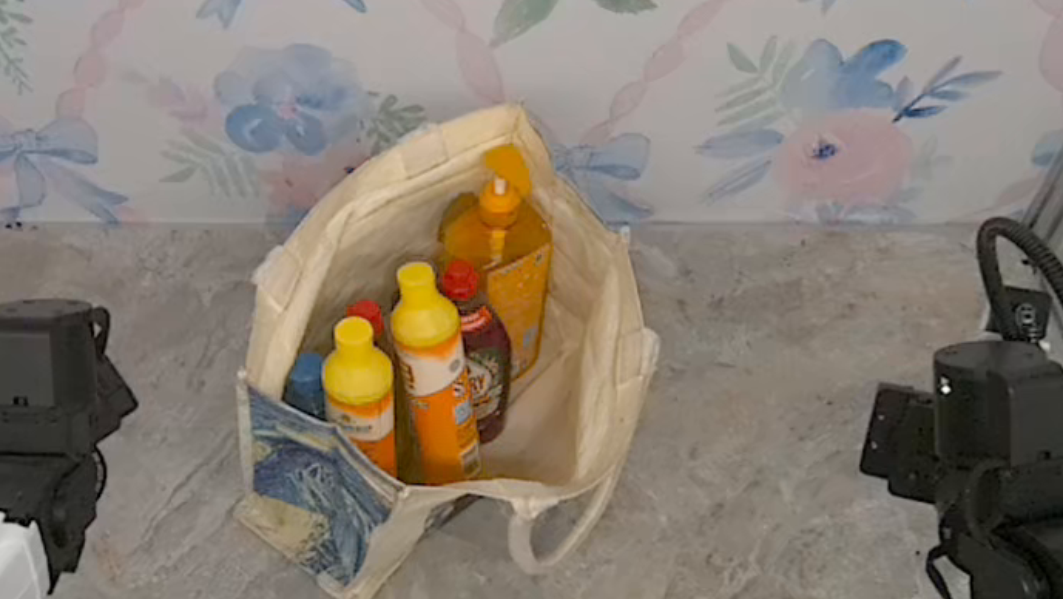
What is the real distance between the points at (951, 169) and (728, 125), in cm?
24.8
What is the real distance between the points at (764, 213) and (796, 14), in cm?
25.2
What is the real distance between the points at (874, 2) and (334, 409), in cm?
63.6
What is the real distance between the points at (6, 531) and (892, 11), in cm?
90.5
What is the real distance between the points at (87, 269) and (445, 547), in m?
0.49
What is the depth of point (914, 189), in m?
1.24
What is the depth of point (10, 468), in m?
0.61
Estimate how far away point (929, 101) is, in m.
1.16
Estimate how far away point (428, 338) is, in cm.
90.1
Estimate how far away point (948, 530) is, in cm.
64.6
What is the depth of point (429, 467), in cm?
98.7
